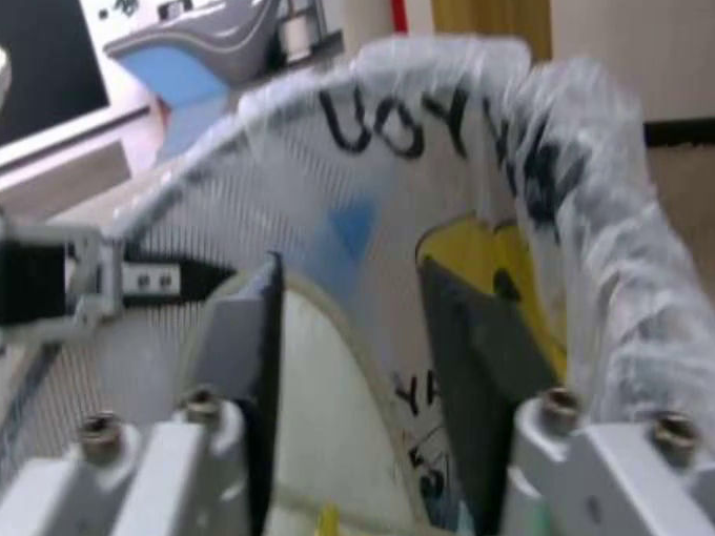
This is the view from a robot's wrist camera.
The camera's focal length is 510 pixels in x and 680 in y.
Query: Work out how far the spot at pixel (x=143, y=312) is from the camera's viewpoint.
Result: Roughly 0.219 m from the viewpoint.
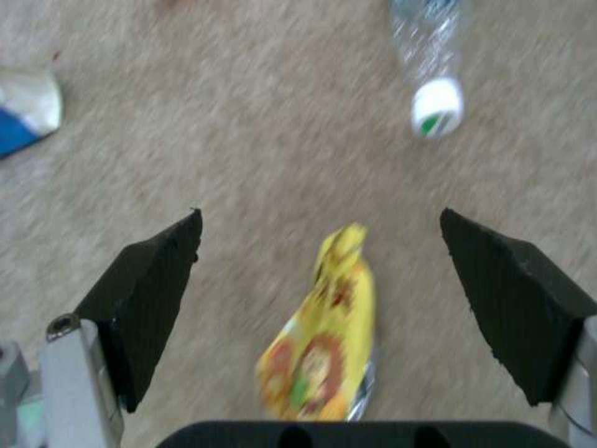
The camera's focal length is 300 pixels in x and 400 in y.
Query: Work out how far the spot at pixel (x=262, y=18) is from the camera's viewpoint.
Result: Roughly 0.277 m from the viewpoint.
